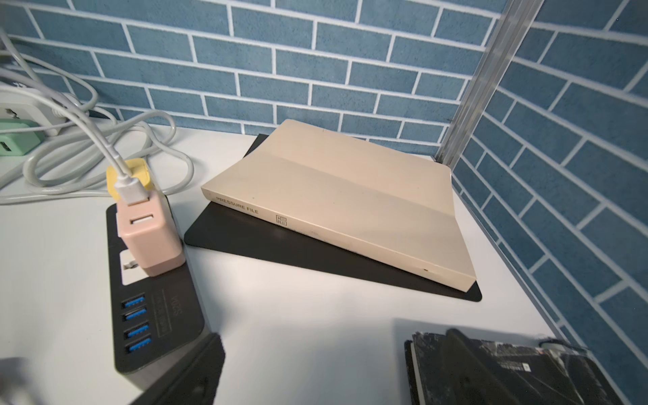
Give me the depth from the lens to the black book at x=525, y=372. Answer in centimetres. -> The depth is 16.2 centimetres.
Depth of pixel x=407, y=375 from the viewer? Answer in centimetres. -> That's 17.5 centimetres.
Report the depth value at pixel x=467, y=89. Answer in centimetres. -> Depth: 39.9 centimetres.
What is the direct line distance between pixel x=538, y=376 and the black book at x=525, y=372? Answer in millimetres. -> It comes to 9 millimetres.
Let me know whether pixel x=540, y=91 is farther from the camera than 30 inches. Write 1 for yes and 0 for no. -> 0
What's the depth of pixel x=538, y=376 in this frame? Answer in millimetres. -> Maybe 161 millimetres.
